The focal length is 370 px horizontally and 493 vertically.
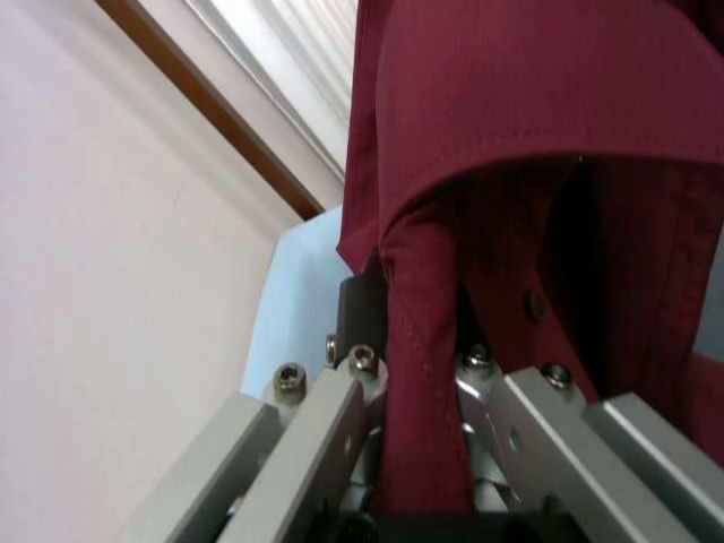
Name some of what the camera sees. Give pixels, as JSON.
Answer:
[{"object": "red fabric", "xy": [425, 375]}]

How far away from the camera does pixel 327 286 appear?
71.5 centimetres

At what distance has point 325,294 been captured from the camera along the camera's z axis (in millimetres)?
706

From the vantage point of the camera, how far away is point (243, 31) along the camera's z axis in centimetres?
96.1

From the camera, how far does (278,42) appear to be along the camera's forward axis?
3.250 feet
